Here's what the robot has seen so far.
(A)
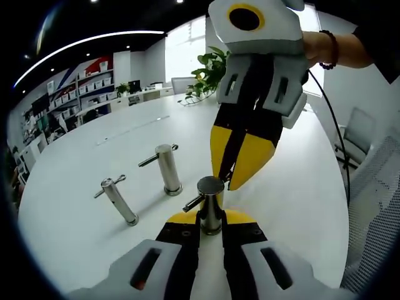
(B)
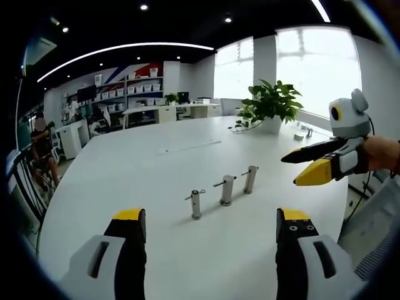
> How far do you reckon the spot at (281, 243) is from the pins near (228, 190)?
18.6 cm.
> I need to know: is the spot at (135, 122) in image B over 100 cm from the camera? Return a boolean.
True
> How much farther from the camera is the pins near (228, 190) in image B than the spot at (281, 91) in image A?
16.3 cm.
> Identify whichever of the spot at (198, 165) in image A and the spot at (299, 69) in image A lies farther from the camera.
The spot at (198, 165) in image A.
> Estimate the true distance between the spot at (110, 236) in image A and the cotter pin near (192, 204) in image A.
12.1 cm.
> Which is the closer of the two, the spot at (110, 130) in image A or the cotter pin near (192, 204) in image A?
The cotter pin near (192, 204) in image A.
